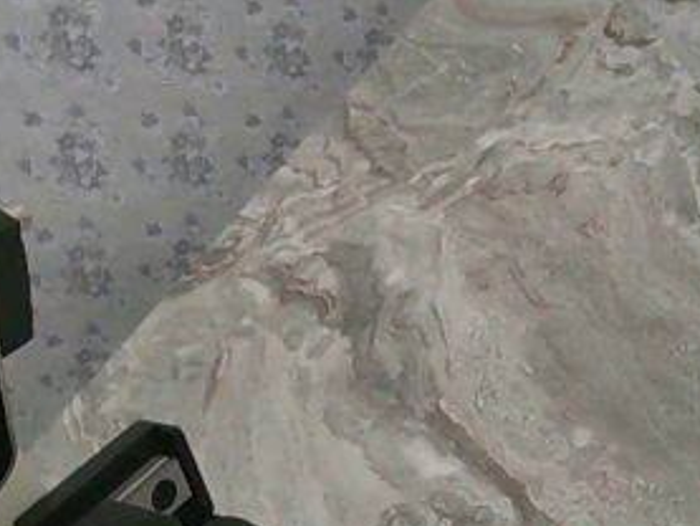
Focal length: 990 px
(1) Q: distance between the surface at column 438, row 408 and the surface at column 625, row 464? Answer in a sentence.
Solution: It's about 11.1 cm.
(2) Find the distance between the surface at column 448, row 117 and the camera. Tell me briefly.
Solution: Maybe 66.7 cm.
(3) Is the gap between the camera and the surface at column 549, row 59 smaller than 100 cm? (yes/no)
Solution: yes
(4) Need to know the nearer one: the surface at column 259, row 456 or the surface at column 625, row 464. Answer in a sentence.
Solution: The surface at column 625, row 464 is nearer the lens.
